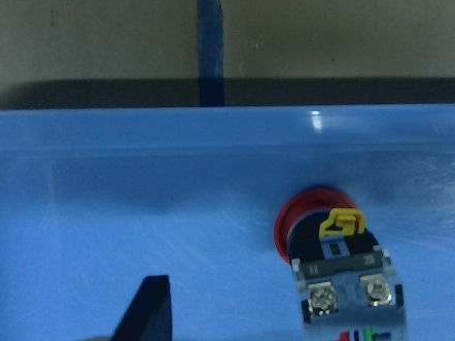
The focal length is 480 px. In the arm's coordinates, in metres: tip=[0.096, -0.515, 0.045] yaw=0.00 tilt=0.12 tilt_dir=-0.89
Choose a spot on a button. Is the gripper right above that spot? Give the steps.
Button: at (313, 227)
Where the gripper would land: (312, 282)
Gap right in the image: about 0.002 m
Gap up in the image: about 0.016 m
Image right, in the arm's axes = (cos(yaw), sin(yaw)) = (cos(0.00), sin(0.00)) = (1.000, 0.000)
Image up, in the arm's axes = (-sin(yaw), cos(yaw)) = (0.000, 1.000)
Move = gap right * image right + gap up * image up = 0.002 * (1.000, 0.000) + 0.016 * (0.000, 1.000) = (0.002, 0.016) m
New position = tip + move = (0.096, -0.515) + (0.002, 0.016) = (0.098, -0.499) m
Distance to move = sqrt(0.002^2 + 0.016^2) = 0.016 m
Lined up (within 0.02 m)? 0.016 < 0.02, so yes
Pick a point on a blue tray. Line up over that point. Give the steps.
Blue tray: at (36, 204)
Where the gripper would land: (312, 282)
Gap right in the image: about -0.107 m
Gap up in the image: about 0.014 m
Image right, in the arm's axes = (cos(yaw), sin(yaw)) = (cos(0.00), sin(0.00)) = (1.000, 0.000)
Image up, in the arm's axes = (-sin(yaw), cos(yaw)) = (0.000, 1.000)
Move = gap right * image right + gap up * image up = -0.107 * (1.000, 0.000) + 0.014 * (0.000, 1.000) = (-0.107, 0.014) m
New position = tip + move = (0.096, -0.515) + (-0.107, 0.014) = (-0.011, -0.501) m
Distance to move = sqrt((-0.107)^2 + 0.014^2) = 0.108 m
Lined up to begin with (within 0.02 m)? 0.108 >= 0.02, so no
